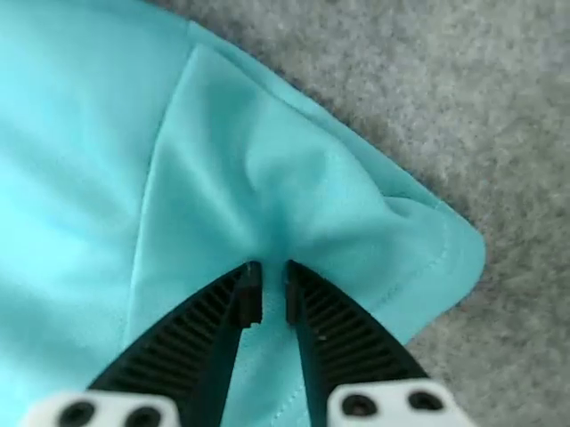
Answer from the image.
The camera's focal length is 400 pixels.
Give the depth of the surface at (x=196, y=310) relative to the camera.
The depth is 10.7 centimetres.
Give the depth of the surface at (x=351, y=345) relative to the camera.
The depth is 9.2 centimetres.
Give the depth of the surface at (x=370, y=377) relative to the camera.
The depth is 8.4 centimetres.
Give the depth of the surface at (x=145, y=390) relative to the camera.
The depth is 8.1 centimetres.
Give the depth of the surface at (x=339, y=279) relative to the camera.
The depth is 13.7 centimetres.
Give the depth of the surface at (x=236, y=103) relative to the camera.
The depth is 12.9 centimetres.
